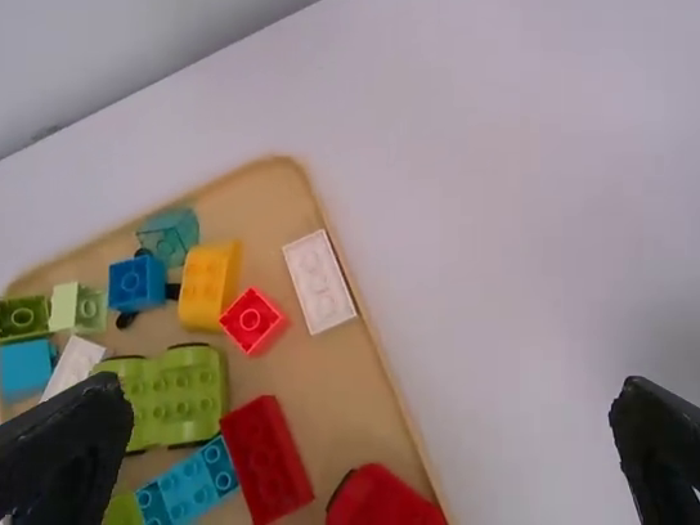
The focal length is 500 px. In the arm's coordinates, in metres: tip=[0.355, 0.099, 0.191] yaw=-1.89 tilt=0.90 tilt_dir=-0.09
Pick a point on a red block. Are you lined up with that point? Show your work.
Red block: at (276, 487)
Spot straight below the gripper: (470, 428)
Offset right in the picture ≈ -0.108 m
Offset up in the picture ≈ -0.030 m
Picture right, in the arm's axes = (cos(yaw), sin(yaw)) = (cos(-1.89), sin(-1.89)) = (-0.314, -0.949)
Picture up, in the arm's axes = (-sin(yaw), cos(yaw)) = (0.949, -0.314)
Move = offset right × picture right + offset up × picture up = -0.108 × (-0.314, -0.949) + (-0.030) × (0.949, -0.314) = (0.005, 0.112) m
New position = tip + move = (0.355, 0.099) + (0.005, 0.112) = (0.360, 0.211) m
Distance to move = √(0.005² + 0.112²) = 0.112 m
Lined up (within 0.02 m)? 0.112 ≥ 0.02, so no
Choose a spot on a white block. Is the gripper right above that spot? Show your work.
White block: at (322, 290)
Spot straight below the gripper: (470, 428)
Offset right in the picture ≈ -0.086 m
Offset up in the picture ≈ 0.083 m
Picture right, in the arm's axes = (cos(yaw), sin(yaw)) = (cos(-1.89), sin(-1.89)) = (-0.314, -0.949)
Picture up, in the arm's axes = (-sin(yaw), cos(yaw)) = (0.949, -0.314)
Move = offset right × picture right + offset up × picture up = -0.086 × (-0.314, -0.949) + 0.083 × (0.949, -0.314) = (0.106, 0.056) m
New position = tip + move = (0.355, 0.099) + (0.106, 0.056) = (0.461, 0.155) m
Distance to move = √(0.106² + 0.056²) = 0.120 m
Lined up (within 0.02 m)? 0.120 ≥ 0.02, so no
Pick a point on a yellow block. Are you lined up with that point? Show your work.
Yellow block: at (210, 267)
Spot straight below the gripper: (470, 428)
Offset right in the picture ≈ -0.162 m
Offset up in the picture ≈ 0.101 m
Picture right, in the arm's axes = (cos(yaw), sin(yaw)) = (cos(-1.89), sin(-1.89)) = (-0.314, -0.949)
Picture up, in the arm's axes = (-sin(yaw), cos(yaw)) = (0.949, -0.314)
Move = offset right × picture right + offset up × picture up = -0.162 × (-0.314, -0.949) + 0.101 × (0.949, -0.314) = (0.147, 0.122) m
New position = tip + move = (0.355, 0.099) + (0.147, 0.122) = (0.502, 0.221) m
Distance to move = √(0.147² + 0.122²) = 0.191 m
Lined up (within 0.02 m)? 0.191 ≥ 0.02, so no
